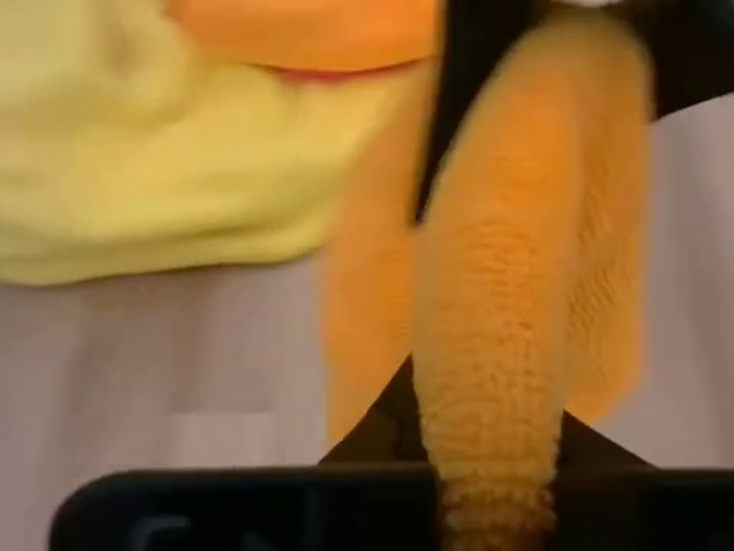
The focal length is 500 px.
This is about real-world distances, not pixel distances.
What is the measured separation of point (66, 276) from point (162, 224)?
0.06m

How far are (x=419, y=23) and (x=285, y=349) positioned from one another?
18.6 centimetres

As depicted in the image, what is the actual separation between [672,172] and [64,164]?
0.31 m

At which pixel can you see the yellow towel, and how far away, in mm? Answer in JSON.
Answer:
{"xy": [109, 138], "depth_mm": 250}

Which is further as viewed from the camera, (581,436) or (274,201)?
(274,201)

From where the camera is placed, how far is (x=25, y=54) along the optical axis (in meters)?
0.24

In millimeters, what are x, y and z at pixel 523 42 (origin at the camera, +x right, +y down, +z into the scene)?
(32, -47, 98)

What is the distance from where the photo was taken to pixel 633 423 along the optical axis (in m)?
0.21

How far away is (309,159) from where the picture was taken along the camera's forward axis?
0.24 metres

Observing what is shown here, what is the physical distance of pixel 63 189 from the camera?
0.744ft

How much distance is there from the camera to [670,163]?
269mm

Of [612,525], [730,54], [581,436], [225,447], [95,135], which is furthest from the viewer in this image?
[95,135]

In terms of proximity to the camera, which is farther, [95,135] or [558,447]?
[95,135]

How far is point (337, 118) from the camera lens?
26.8cm

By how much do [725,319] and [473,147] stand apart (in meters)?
0.22

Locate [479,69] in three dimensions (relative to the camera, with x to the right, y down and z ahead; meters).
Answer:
(0.024, -0.044, 0.105)

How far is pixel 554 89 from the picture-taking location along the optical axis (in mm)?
89

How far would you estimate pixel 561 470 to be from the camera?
0.183ft
